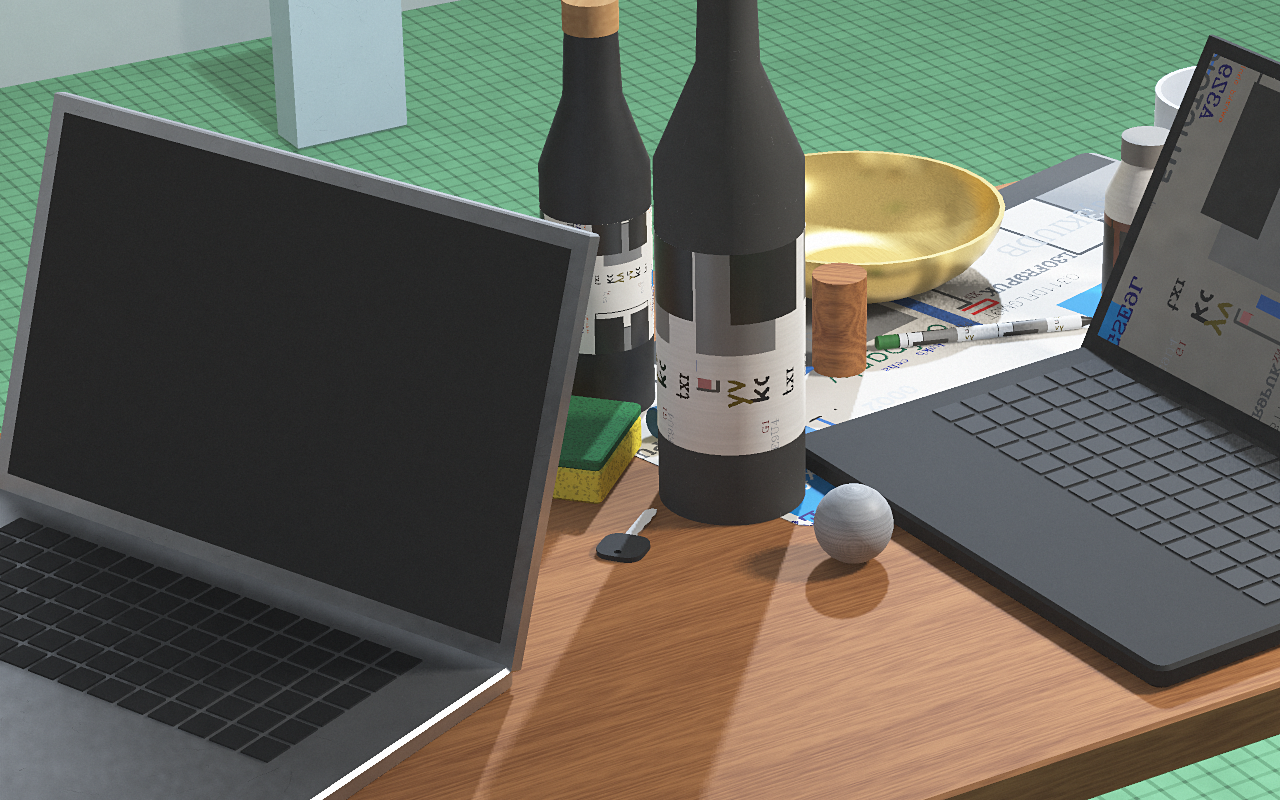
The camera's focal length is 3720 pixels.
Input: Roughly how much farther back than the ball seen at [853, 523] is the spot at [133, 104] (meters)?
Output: Roughly 2.63 m
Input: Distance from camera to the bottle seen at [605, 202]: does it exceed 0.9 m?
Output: Yes
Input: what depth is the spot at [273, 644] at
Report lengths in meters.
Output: Roughly 1.77 m
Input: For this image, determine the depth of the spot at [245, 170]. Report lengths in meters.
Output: Roughly 1.82 m
